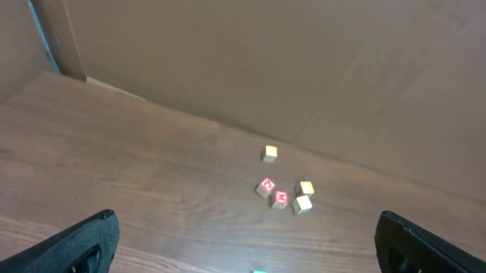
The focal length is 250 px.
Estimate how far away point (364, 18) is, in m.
0.459
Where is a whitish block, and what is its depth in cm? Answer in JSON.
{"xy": [302, 205], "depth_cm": 57.2}
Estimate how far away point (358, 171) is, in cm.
73.6
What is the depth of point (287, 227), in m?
0.559
